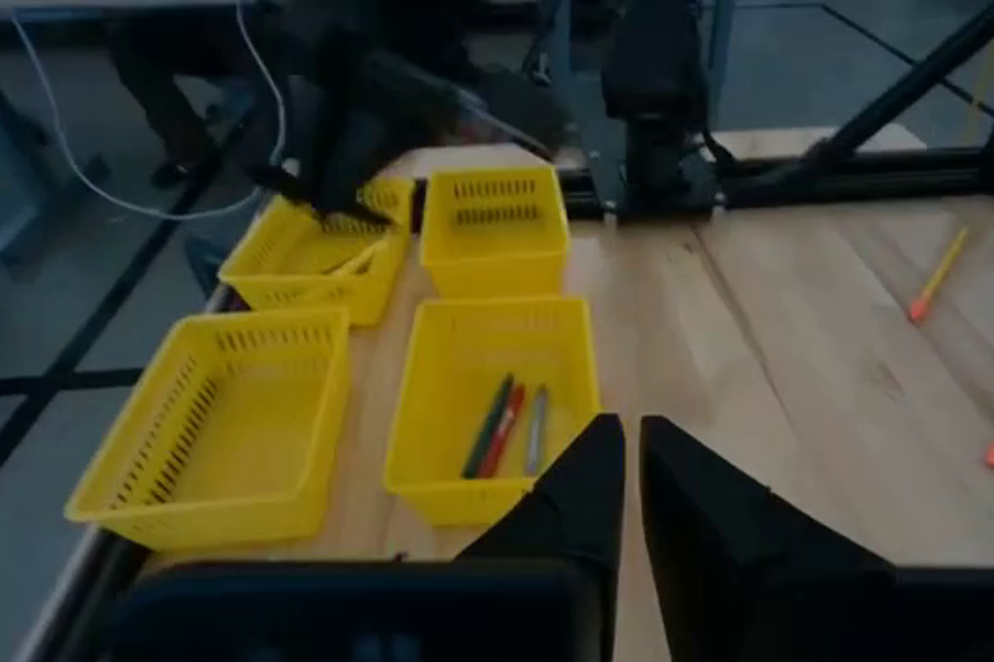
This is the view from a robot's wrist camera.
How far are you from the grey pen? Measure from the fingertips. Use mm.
About 309 millimetres.

